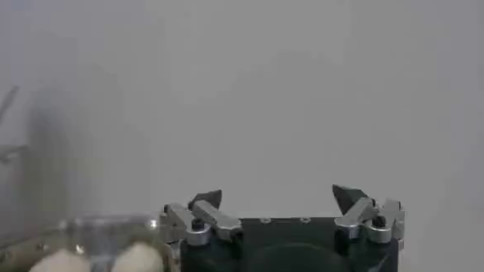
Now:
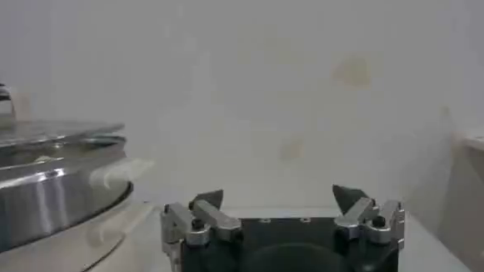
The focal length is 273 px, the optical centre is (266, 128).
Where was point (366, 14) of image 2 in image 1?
out of view
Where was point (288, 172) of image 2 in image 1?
out of view
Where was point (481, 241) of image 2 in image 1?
out of view
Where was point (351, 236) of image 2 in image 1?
on the gripper
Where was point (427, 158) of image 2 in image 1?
out of view
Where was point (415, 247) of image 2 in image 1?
out of view
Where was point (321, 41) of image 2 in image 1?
[460, 150]
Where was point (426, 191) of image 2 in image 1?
out of view
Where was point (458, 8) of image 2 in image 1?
out of view
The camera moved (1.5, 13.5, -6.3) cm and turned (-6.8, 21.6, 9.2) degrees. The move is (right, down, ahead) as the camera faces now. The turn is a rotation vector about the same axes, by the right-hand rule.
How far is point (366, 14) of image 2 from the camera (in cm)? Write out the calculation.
Same point in image 1: out of view, so can't triangulate
Depth ~ 60.7 cm
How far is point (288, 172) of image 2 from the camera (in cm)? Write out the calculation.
Same point in image 1: out of view, so can't triangulate
Depth ~ 67.0 cm
